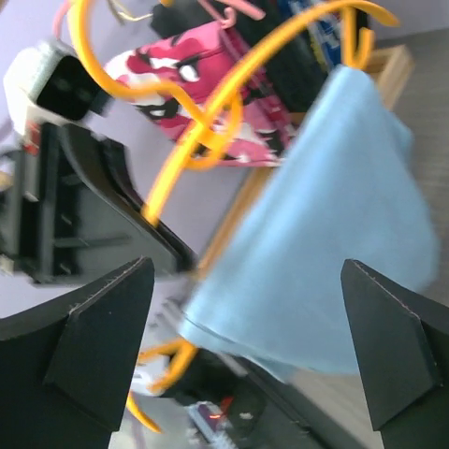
**Question:** Is the cloth seen at [342, 200] left or right of the robot hand?
**Answer:** right

**Question:** Which way is the pink camouflage garment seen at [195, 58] from the gripper, left or right?
**Answer:** left

**Question:** if the hand moves 84 cm straight ahead, does it still fall short of the pink camouflage garment
**Answer:** no

**Question:** How far forward must the end effector still travel before its fingertips draw level with the cloth seen at [342, 200]? In centimetres, please. Digits only.
**Answer:** 13.2

